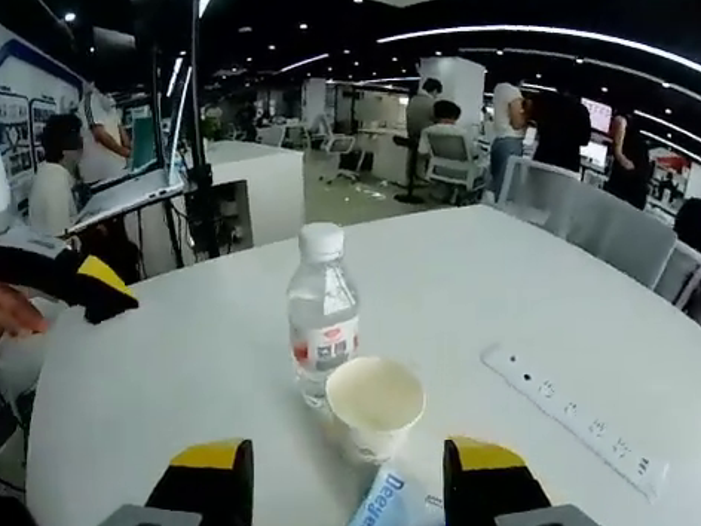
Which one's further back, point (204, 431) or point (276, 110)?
Point (276, 110)

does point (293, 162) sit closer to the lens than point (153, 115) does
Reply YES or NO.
NO

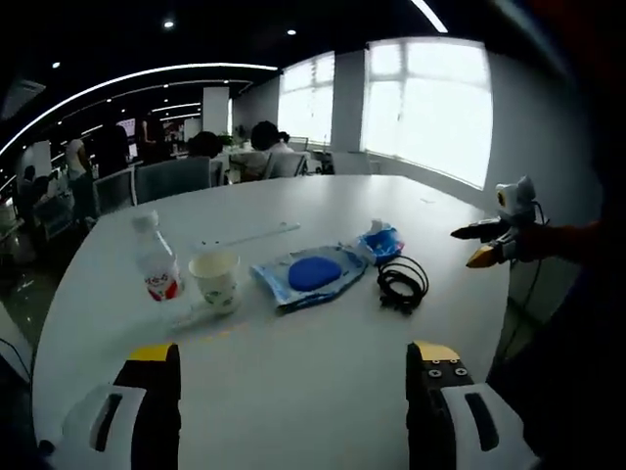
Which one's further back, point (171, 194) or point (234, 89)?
Point (234, 89)

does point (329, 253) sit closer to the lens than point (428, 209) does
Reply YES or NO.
YES

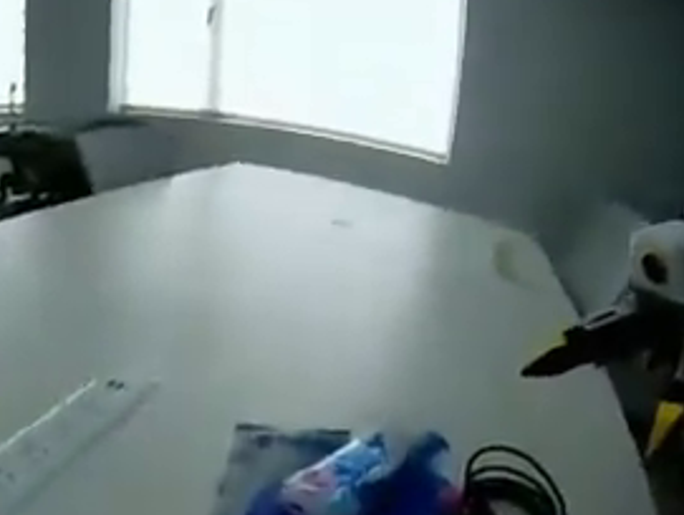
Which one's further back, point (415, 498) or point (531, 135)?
Point (531, 135)

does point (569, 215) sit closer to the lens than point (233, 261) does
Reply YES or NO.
NO

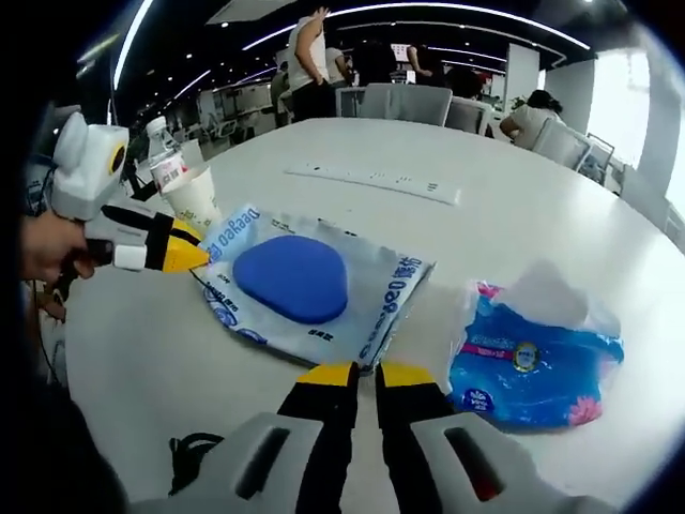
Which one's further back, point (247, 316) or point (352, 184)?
Point (352, 184)

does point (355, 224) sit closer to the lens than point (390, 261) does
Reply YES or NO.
NO

